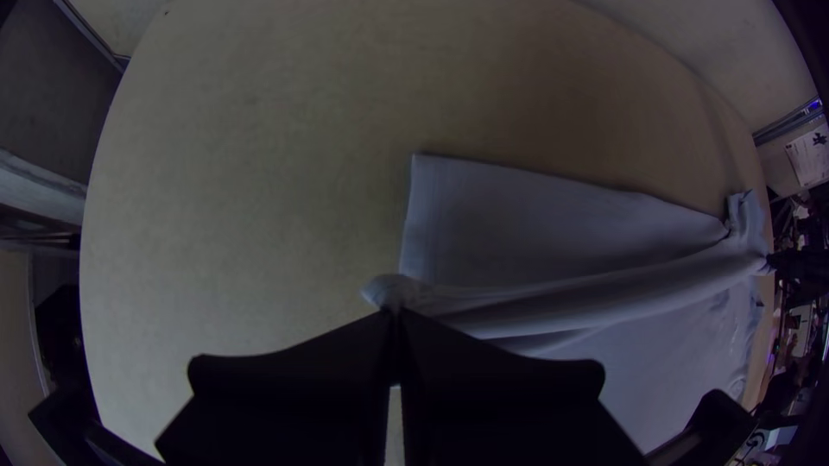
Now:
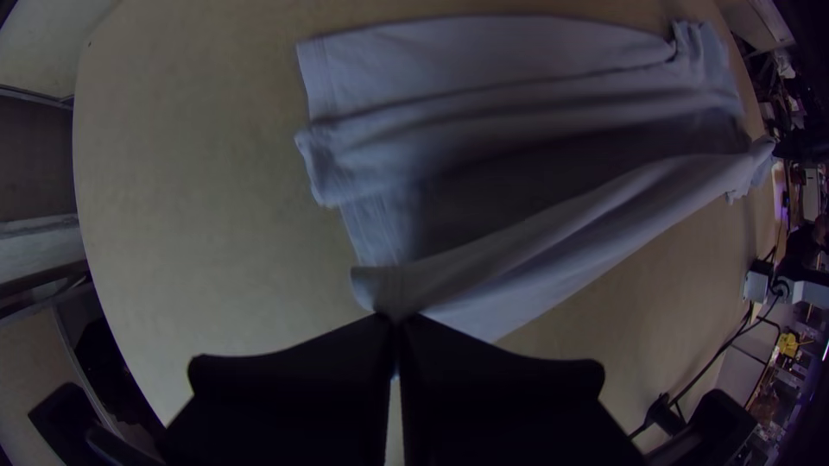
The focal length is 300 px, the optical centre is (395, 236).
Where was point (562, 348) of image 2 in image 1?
out of view
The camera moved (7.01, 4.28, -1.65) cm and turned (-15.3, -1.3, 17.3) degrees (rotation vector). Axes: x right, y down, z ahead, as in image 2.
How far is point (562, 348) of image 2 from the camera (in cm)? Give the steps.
Same point in image 1: out of view, so can't triangulate
Estimated depth ≈ 21.1 cm
